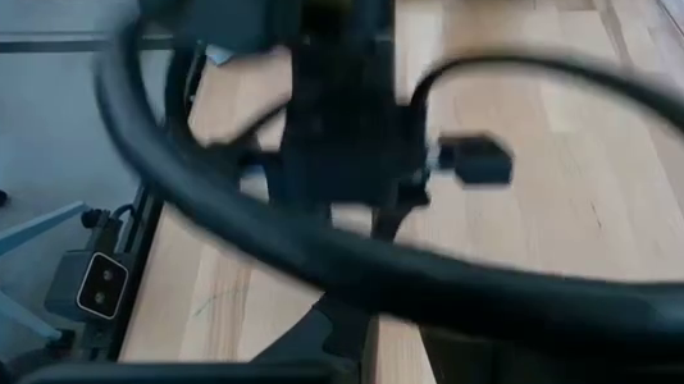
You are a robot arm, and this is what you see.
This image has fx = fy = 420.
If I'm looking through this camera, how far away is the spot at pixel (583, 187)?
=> About 14.6 inches.
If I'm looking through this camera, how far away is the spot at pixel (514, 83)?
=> About 17.4 inches.
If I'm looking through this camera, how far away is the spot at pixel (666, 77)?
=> About 16.9 inches.
